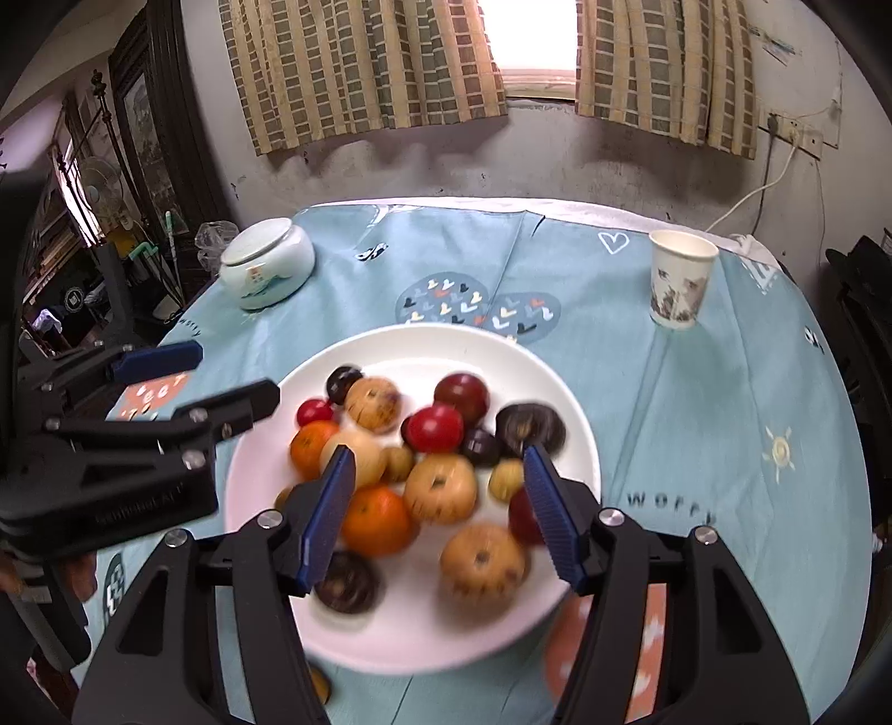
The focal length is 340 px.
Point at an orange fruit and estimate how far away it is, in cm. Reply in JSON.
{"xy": [305, 449], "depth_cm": 20.9}
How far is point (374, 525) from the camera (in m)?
0.175
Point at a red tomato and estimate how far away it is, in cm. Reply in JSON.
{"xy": [435, 429], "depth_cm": 19.8}
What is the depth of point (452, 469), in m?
0.196
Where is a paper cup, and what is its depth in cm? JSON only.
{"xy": [683, 257], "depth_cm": 23.1}
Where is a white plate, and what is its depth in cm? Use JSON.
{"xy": [416, 630], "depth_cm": 15.4}
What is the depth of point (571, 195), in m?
0.851
